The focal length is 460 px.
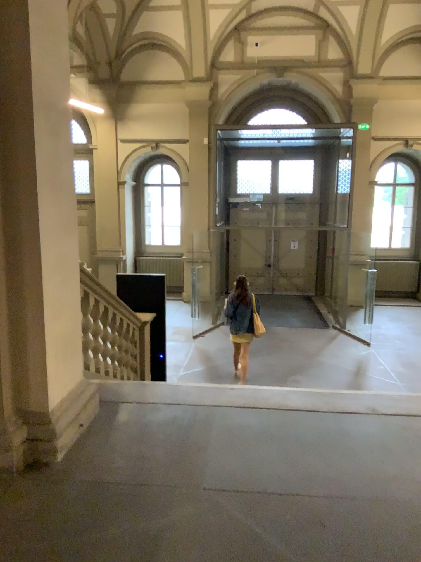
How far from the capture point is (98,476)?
2.54 meters

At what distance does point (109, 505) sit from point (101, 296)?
2445 millimetres

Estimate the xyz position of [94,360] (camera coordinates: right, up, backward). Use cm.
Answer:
(-118, -81, -465)

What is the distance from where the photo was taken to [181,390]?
3703 mm

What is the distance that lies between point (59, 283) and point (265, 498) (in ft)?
5.56

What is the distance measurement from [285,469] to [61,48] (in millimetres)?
2671

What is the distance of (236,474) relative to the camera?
2564 mm

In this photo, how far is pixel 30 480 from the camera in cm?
250

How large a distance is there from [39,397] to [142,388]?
1168 mm

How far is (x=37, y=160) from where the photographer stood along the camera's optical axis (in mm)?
2588

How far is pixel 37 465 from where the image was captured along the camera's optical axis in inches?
104

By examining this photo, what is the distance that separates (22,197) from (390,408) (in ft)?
9.35

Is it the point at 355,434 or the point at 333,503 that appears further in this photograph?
the point at 355,434

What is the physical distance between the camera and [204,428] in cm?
309

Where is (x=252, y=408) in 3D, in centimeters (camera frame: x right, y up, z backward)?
(30, -95, -339)

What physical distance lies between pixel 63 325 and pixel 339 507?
1.88 m

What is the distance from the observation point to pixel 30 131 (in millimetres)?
2535

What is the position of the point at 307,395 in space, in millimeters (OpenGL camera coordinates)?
(744, -900, -3586)

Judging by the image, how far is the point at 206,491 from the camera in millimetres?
2406
